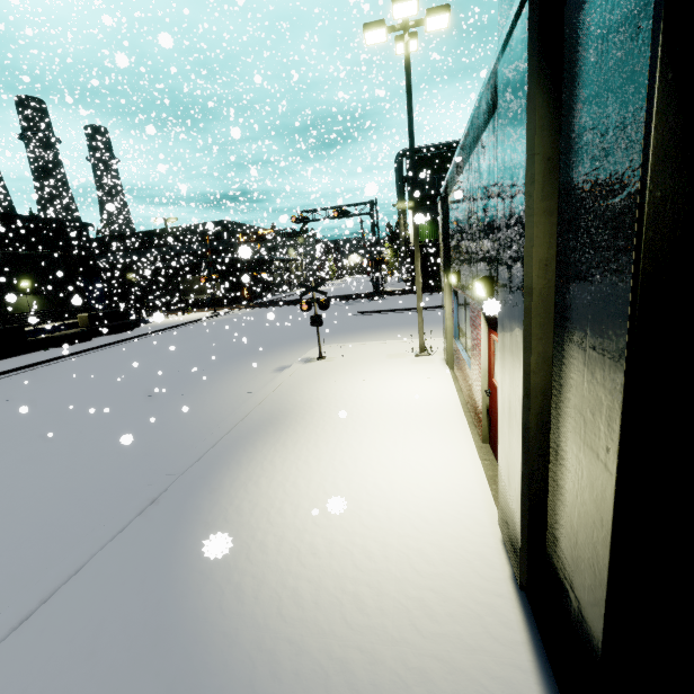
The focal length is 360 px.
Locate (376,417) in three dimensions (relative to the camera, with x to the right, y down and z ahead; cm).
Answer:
(64, 154, 782)

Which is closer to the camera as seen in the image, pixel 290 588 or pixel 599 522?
pixel 599 522

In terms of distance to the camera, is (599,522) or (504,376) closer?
(599,522)

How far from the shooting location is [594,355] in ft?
7.34

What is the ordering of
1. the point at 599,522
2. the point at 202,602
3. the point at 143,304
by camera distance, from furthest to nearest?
the point at 143,304 > the point at 202,602 > the point at 599,522

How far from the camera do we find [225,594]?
373 centimetres

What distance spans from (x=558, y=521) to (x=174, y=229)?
5063 cm

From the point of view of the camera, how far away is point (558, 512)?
9.72ft

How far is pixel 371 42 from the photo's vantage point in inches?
438

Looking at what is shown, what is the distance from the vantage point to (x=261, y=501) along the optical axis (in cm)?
525

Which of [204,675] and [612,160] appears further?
[204,675]

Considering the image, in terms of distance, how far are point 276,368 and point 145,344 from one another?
45.9 feet

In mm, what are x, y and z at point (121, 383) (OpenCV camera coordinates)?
(-8774, 1432, 13873)

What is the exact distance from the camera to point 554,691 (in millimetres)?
2646

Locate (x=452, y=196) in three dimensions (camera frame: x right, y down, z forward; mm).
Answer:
(2658, -3798, 9217)

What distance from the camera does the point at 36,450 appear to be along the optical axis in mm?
8471

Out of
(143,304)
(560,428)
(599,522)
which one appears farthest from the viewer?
(143,304)

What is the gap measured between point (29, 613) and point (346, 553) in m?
3.36

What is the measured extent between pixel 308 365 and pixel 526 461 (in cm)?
1008

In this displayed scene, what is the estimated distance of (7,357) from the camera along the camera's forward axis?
2104cm

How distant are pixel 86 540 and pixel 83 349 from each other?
68.4ft

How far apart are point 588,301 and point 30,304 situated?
3318 cm

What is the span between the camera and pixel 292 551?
424 centimetres
